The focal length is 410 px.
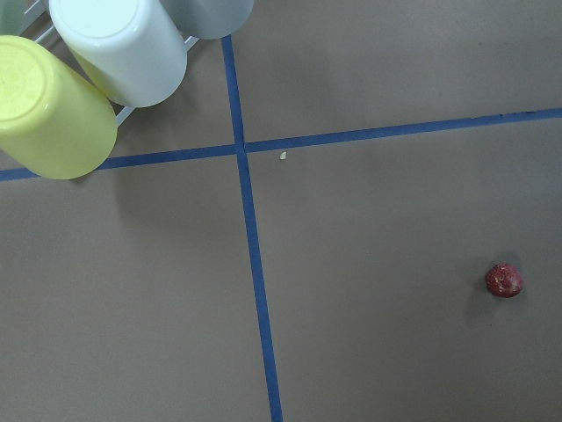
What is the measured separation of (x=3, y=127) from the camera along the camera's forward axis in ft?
0.715

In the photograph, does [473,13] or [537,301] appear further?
[473,13]

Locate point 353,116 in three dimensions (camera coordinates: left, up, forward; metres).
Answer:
(-0.070, 0.095, 0.400)

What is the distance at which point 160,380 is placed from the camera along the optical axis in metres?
0.359

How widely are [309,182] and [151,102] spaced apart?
0.159 metres

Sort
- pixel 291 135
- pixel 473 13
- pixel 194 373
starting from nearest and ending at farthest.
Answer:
pixel 194 373 < pixel 291 135 < pixel 473 13

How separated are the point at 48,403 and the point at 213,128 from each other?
28.1 cm

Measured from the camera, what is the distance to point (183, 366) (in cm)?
36.2

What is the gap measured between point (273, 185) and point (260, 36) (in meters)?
0.148

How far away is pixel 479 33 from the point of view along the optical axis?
421 mm

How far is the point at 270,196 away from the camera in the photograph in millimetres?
385

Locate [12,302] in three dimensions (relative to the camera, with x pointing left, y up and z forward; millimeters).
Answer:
(234, -78, 355)

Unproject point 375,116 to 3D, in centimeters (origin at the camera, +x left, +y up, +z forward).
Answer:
(-9.2, 9.5, 40.2)

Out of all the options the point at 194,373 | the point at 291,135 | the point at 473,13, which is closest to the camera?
the point at 194,373

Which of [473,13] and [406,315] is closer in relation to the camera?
[406,315]

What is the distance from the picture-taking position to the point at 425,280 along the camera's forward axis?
38.9 centimetres

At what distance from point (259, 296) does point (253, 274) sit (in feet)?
0.068

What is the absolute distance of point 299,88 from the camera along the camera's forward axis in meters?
0.398

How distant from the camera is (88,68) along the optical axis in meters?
0.258

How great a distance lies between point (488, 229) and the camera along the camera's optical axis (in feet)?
1.310

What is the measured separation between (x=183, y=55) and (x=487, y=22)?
32.3 centimetres

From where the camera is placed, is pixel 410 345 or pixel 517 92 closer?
pixel 410 345

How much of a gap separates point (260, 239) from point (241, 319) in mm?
74
